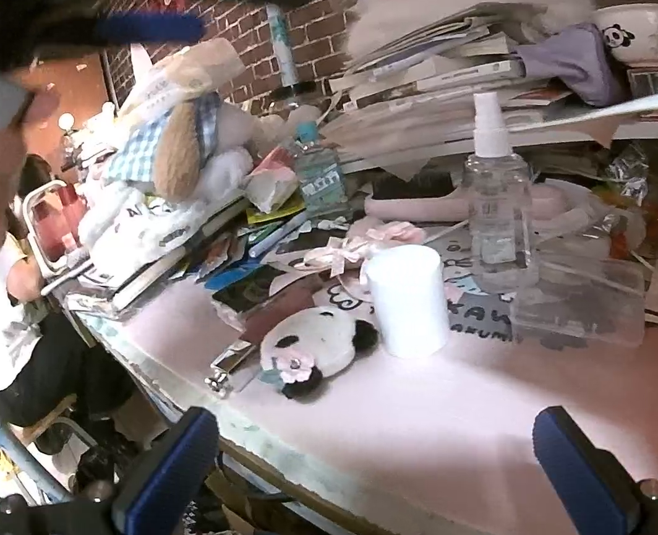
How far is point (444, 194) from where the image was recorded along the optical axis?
1.118ft

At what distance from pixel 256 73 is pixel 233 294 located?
86.3 cm

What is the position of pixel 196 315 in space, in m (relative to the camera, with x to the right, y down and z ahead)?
(-0.119, 0.040, 0.324)

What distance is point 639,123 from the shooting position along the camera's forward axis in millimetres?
226

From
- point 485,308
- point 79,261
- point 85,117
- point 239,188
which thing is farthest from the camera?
point 85,117

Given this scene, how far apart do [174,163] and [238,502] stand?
729 millimetres

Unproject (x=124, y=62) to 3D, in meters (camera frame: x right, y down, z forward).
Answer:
(-0.930, -0.911, 1.329)

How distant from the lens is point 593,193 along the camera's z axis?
29.4 cm

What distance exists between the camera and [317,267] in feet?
0.947

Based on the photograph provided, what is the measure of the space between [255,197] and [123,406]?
0.976 metres

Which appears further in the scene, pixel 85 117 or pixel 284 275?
pixel 85 117

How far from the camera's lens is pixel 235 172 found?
424 mm

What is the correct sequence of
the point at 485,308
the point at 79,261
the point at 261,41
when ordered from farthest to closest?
the point at 261,41 > the point at 79,261 > the point at 485,308

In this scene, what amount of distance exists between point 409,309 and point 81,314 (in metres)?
0.441

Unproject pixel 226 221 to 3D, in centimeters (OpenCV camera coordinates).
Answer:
(-12.8, -5.8, 45.8)

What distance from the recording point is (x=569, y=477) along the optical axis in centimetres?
7.2

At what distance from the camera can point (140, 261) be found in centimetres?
36.1

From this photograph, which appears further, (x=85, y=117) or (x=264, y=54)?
(x=85, y=117)

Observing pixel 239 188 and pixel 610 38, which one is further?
pixel 239 188

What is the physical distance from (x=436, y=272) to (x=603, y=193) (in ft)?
0.777

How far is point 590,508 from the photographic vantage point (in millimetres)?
59

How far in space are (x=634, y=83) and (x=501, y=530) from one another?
348 millimetres

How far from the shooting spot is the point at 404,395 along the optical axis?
0.602 feet
